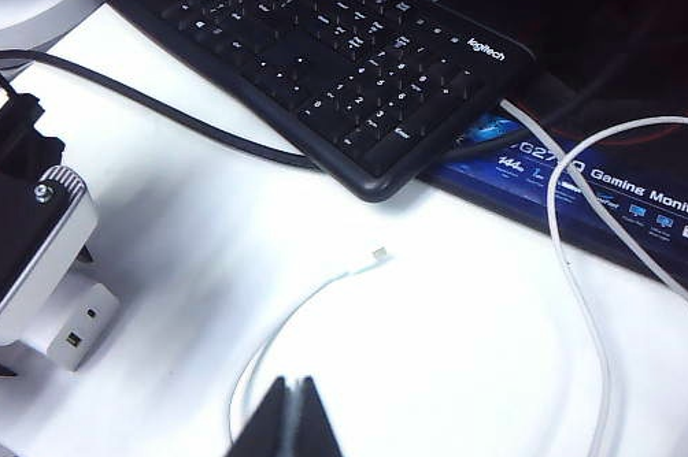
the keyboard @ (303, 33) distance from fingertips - 37.3 cm
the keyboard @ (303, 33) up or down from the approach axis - down
